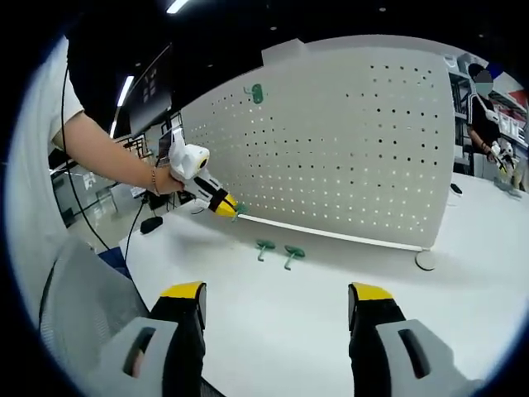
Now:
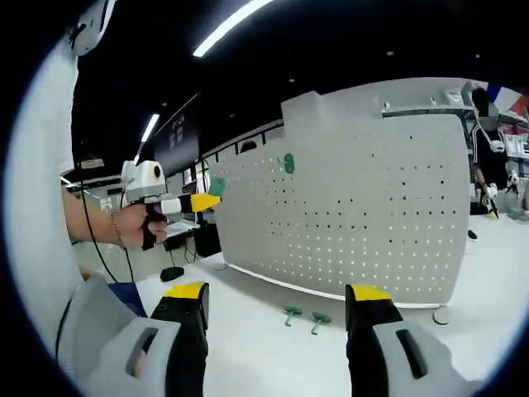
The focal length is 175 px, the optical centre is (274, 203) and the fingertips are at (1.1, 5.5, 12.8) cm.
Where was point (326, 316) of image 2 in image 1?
[299, 249]
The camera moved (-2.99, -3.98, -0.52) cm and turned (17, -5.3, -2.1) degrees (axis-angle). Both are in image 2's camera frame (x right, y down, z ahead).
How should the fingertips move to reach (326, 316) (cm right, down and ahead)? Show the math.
In image 1: (299, 249)
Lens distortion: too large to triangulate
Depth ≈ 28.5 cm
Right of the camera ≈ 10.3 cm
Down from the camera ≈ 22.4 cm
Offset = (right, down, depth) − fingertips = (10.3, 22.4, 28.5) − (1.1, 5.5, 12.8) = (9.2, 16.9, 15.7) cm
Between the fingers? no
